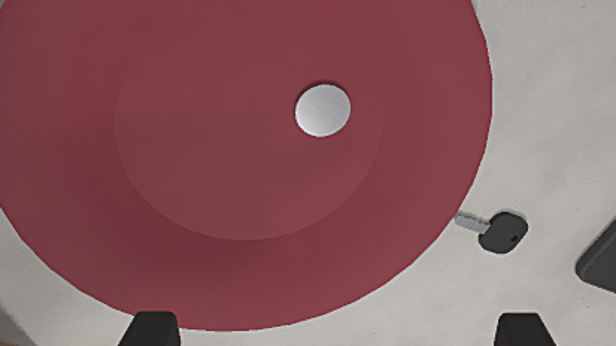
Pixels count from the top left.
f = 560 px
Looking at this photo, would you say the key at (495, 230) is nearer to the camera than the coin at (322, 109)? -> No
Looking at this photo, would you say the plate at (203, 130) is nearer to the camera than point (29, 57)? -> No
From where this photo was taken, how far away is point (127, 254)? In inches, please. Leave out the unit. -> 9.1
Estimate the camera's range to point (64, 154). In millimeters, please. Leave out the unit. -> 204
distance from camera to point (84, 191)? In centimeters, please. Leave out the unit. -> 21.4
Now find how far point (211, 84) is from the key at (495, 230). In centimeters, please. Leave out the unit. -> 15.9
